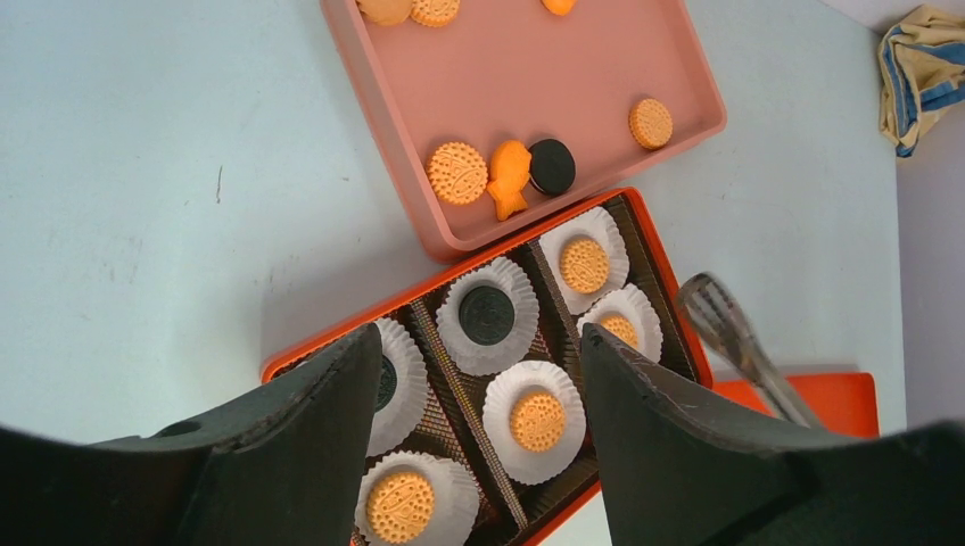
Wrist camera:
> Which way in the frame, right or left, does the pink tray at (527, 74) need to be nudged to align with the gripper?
Left
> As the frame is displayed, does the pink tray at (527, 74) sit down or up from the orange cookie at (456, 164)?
Up
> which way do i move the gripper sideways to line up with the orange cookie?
Left
